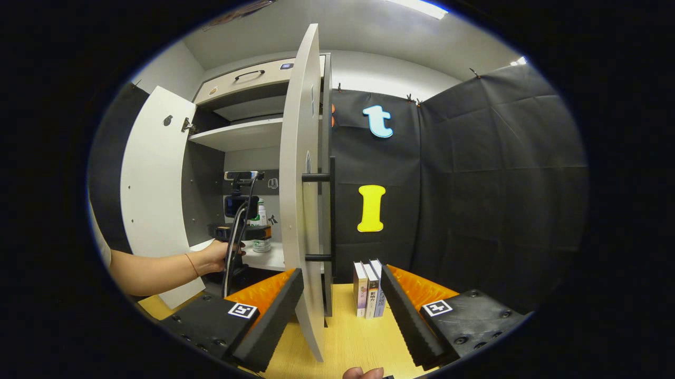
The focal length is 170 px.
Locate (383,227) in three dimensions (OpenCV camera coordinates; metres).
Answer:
(0.285, 0.243, 1.037)

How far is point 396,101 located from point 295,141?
4.242 ft

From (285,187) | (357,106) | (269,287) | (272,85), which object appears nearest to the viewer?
(269,287)

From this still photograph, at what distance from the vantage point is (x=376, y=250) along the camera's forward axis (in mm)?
1033

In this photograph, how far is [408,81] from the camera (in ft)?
3.85

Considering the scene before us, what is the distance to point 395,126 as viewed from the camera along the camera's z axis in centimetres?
105.1

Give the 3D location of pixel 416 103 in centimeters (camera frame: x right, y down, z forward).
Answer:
(62.8, -83.3, 108.8)

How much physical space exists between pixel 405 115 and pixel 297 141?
123.1cm

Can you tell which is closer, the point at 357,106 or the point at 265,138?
the point at 265,138

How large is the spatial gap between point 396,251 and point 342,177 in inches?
26.63

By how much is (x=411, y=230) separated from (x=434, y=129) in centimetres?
79.3

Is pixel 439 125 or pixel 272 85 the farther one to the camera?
pixel 439 125

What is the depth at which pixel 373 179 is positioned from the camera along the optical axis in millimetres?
1030

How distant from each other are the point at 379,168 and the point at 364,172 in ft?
0.34

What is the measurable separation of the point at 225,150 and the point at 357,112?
2.822 ft

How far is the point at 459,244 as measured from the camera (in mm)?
711

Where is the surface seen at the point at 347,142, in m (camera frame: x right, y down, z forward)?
(0.052, -0.360, 1.012)

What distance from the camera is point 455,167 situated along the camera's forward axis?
787 mm

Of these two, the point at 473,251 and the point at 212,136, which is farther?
the point at 473,251

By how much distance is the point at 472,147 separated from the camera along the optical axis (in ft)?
2.15

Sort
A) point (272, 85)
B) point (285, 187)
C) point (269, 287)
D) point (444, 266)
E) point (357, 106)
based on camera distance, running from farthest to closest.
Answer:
point (357, 106), point (444, 266), point (272, 85), point (285, 187), point (269, 287)

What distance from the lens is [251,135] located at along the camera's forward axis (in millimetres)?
487

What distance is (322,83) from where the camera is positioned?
386mm
